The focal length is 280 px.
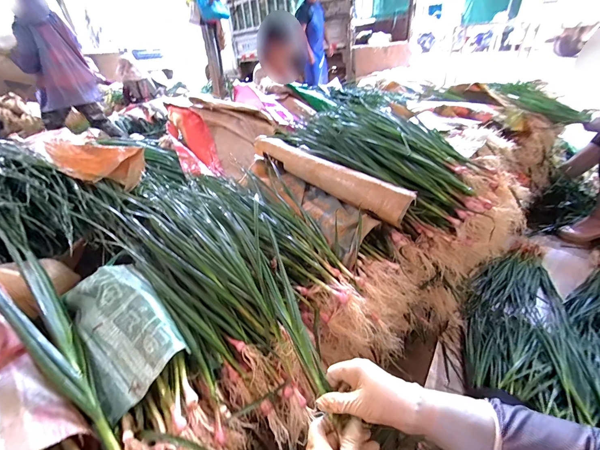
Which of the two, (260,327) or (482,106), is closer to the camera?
(260,327)

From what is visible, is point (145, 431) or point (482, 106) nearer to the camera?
point (145, 431)

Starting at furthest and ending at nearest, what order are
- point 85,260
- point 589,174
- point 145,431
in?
point 589,174 > point 85,260 > point 145,431

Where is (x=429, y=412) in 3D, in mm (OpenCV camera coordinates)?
(143, 208, 314)

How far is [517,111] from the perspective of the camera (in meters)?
1.185

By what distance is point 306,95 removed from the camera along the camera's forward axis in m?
1.437

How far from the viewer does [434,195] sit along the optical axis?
0.656 m

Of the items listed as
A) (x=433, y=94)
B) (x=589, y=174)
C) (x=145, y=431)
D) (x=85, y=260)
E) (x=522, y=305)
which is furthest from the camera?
(x=589, y=174)

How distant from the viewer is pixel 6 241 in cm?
52.3

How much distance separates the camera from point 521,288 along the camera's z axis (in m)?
1.153

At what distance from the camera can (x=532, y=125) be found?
132.4 cm

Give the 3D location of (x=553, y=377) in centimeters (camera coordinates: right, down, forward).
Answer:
(67.8, 40.7, 75.7)

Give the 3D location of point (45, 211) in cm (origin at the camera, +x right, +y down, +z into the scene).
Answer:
(-57.6, -3.0, 63.9)

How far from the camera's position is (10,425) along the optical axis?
329mm

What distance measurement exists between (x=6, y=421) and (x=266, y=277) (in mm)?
368

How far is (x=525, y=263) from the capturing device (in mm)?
1294

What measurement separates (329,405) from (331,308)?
0.660ft

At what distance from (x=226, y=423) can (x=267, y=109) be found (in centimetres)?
109.7

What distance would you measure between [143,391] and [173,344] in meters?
0.065

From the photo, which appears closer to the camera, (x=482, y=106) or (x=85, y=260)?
(x=85, y=260)

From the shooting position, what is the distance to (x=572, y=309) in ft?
3.447

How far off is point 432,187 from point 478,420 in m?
0.480

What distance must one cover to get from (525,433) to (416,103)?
1638 millimetres
